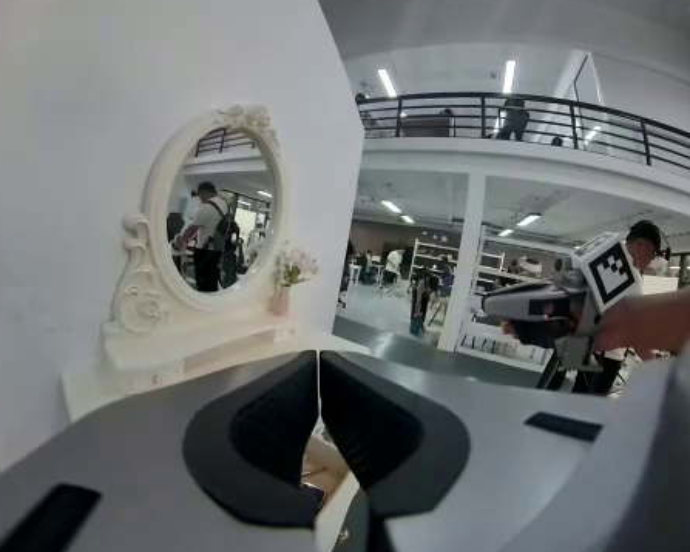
By my estimate, pixel 161,193 is 0.45 meters from the camera.
Of the two, pixel 161,195 and pixel 520,233, the one nearest the camera is pixel 161,195.
Measured point to point, pixel 161,195 and pixel 494,127 are 3.99 meters apart.
The direct distance between pixel 520,233 and pixel 442,299 works out to 2.32 meters.
Pixel 432,329 and pixel 145,352 sit about 3.88 meters from each other.
The camera is separated from pixel 432,329 by 3.76 meters.
